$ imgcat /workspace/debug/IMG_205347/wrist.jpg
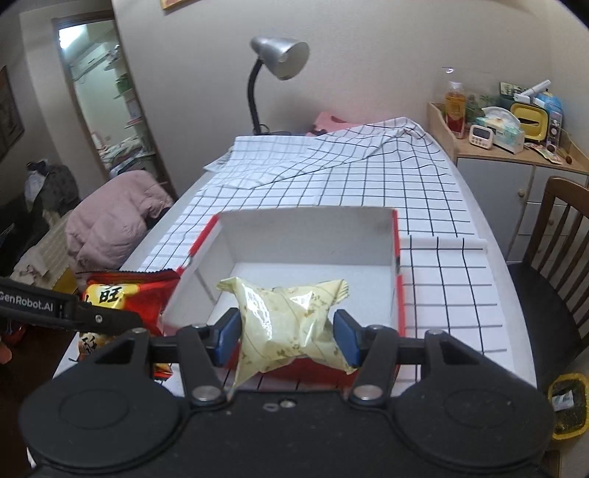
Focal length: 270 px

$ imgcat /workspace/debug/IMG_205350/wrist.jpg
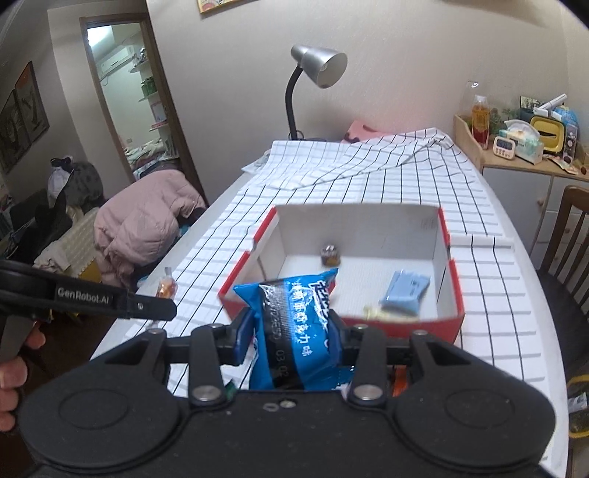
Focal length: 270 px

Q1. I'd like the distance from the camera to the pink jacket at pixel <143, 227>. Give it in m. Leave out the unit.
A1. 0.99

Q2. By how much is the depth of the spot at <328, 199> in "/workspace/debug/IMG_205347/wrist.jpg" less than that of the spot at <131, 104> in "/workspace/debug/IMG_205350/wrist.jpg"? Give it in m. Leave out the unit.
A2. 2.53

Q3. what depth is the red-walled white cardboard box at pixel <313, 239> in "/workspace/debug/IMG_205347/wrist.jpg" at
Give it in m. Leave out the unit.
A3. 0.42

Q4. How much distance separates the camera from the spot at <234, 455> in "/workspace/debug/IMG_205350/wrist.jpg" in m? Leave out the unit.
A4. 0.04

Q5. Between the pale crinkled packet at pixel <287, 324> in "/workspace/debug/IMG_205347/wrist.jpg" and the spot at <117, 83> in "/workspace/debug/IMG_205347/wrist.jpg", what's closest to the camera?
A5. pale crinkled packet at pixel <287, 324> in "/workspace/debug/IMG_205347/wrist.jpg"

